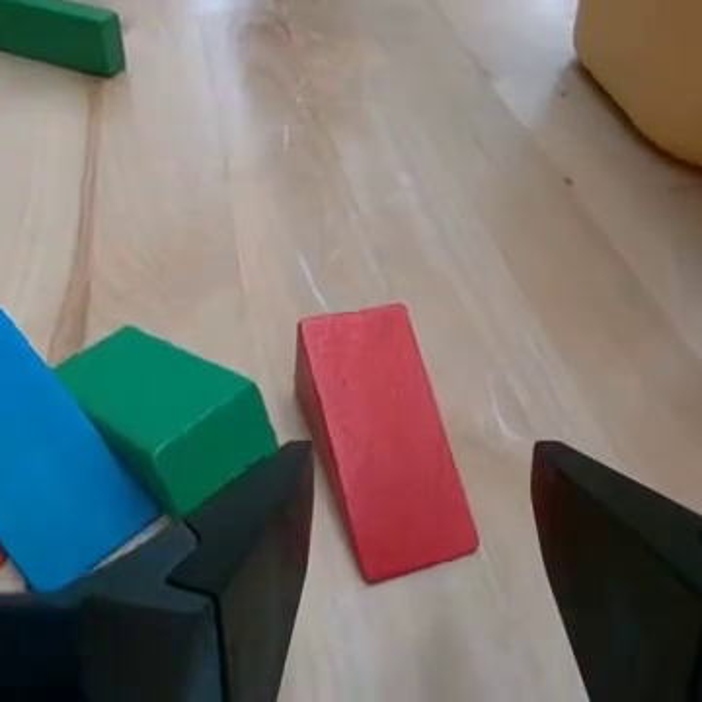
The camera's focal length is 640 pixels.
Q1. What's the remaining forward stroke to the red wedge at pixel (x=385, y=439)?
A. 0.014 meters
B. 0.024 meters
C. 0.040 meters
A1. C.

